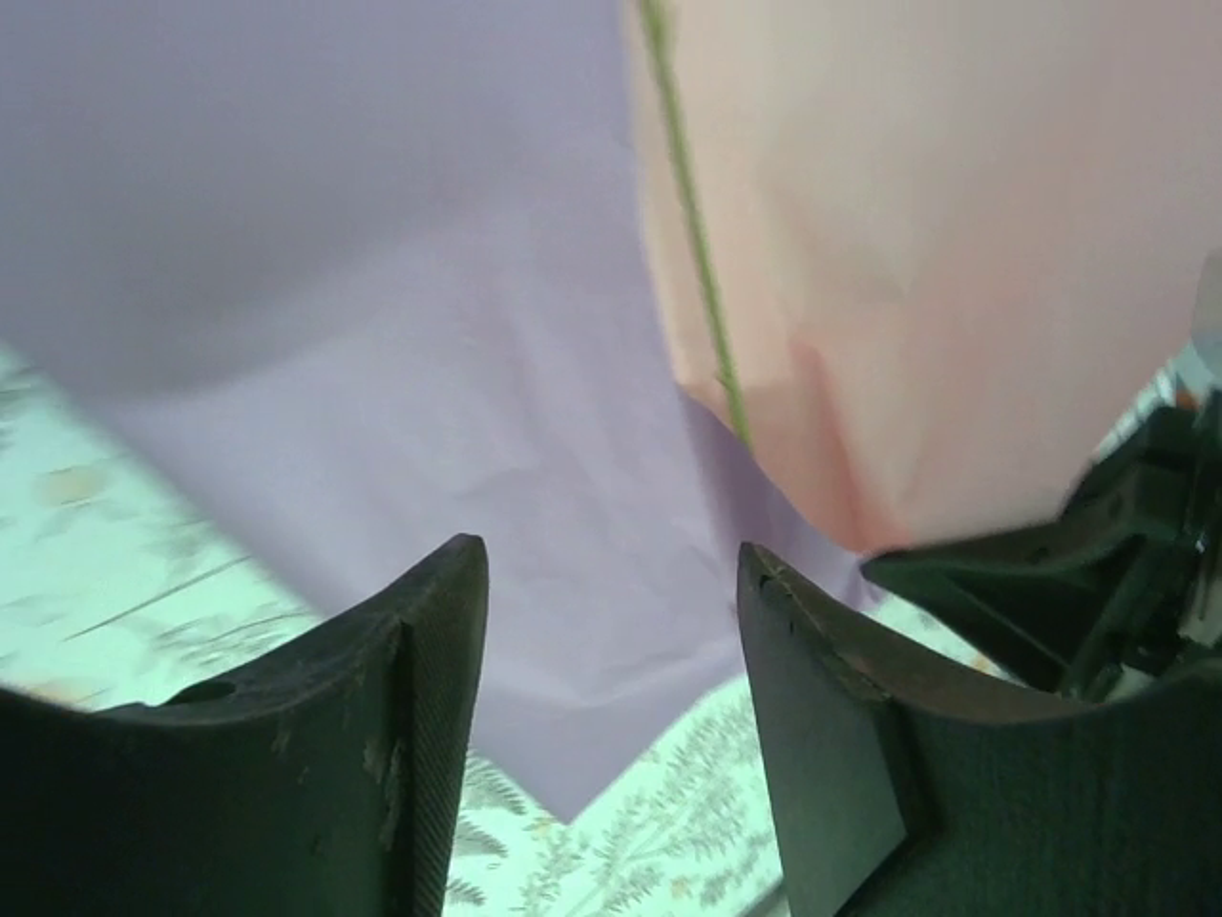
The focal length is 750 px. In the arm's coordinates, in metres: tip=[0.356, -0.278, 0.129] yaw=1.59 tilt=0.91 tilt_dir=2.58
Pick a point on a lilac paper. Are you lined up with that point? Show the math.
Lilac paper: at (382, 287)
Spot straight below the gripper: (408, 476)
Error right in the image ≈ -0.007 m
Error up in the image ≈ 0.059 m
Image right, in the arm's axes = (cos(yaw), sin(yaw)) = (cos(1.59), sin(1.59)) = (-0.019, 1.000)
Image up, in the arm's axes = (-sin(yaw), cos(yaw)) = (-1.000, -0.019)
Move = error right * image right + error up * image up = -0.007 * (-0.019, 1.000) + 0.059 * (-1.000, -0.019) = (-0.059, -0.008) m
Goal = tip + move = (0.356, -0.278) + (-0.059, -0.008) = (0.297, -0.286) m
Length of the move = sqrt((-0.059)^2 + (-0.008)^2) = 0.060 m
Lined up (within 0.02 m)? 0.060 >= 0.02, so no
